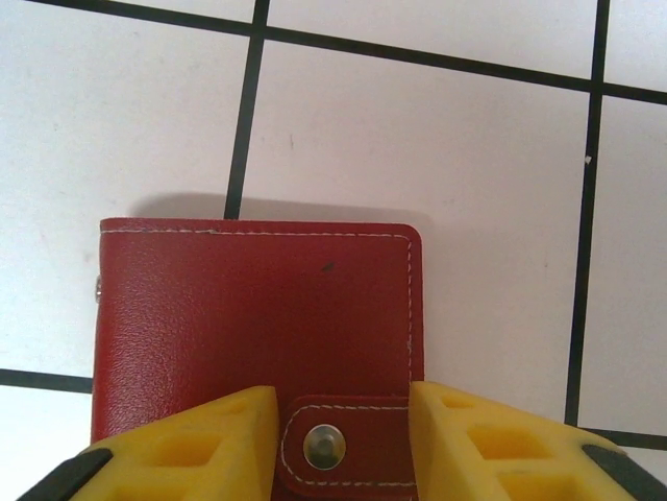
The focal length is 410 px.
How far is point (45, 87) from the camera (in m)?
0.11
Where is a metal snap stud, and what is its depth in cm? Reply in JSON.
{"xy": [325, 440], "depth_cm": 9.0}
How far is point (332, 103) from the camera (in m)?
0.11
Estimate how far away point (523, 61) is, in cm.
11.9
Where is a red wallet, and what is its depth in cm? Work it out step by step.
Pixel: (216, 308)
Edges: (95, 357), (422, 364)
Size in the image = √((422 - 95)² + (364 - 357)²) = 327 px
Physical size ≈ 7.4 cm
Distance from the camera = focal length · physical size / size in the image = 410 · 7.4 / 327 = 9.3 cm
